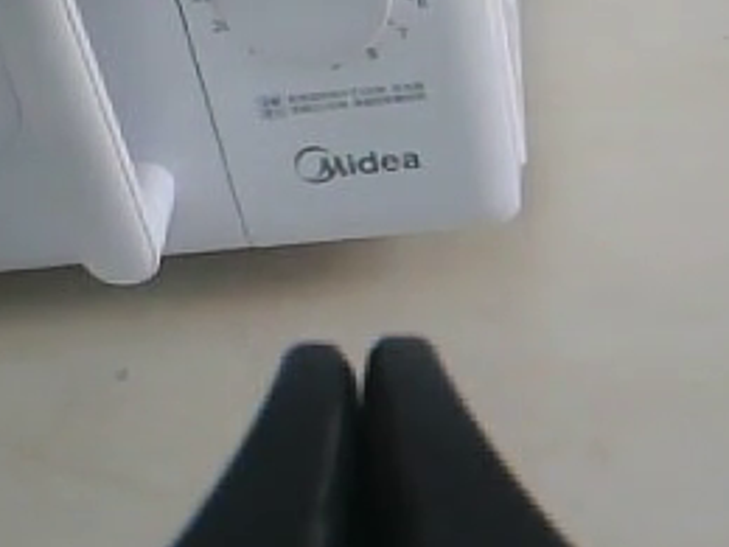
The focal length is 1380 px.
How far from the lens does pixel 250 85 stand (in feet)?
1.201

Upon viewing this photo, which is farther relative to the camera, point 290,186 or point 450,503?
point 290,186

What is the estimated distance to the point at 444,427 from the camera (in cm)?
10.2

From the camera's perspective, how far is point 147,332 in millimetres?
420

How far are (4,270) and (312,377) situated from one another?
33.1 centimetres

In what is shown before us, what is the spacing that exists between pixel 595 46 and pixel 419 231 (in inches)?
5.35

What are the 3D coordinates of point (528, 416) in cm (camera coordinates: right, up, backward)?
(4.2, -3.6, -36.7)

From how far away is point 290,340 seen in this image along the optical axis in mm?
405

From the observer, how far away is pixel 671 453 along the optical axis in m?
0.350

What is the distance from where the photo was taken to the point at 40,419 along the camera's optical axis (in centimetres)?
40.1

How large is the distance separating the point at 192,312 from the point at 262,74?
0.091 metres

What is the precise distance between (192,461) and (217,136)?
0.087m

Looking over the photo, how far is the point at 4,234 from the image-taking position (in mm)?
413

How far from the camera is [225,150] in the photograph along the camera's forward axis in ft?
1.256

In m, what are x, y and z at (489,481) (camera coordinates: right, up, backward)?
(0.008, -0.014, -0.095)

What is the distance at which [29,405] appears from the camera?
406mm

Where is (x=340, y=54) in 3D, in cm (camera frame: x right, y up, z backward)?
(-0.6, 5.5, -34.4)

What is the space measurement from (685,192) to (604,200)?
2.4cm

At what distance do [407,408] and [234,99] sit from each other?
275 millimetres

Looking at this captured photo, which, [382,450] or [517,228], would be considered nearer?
[382,450]

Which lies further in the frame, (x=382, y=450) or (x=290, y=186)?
(x=290, y=186)
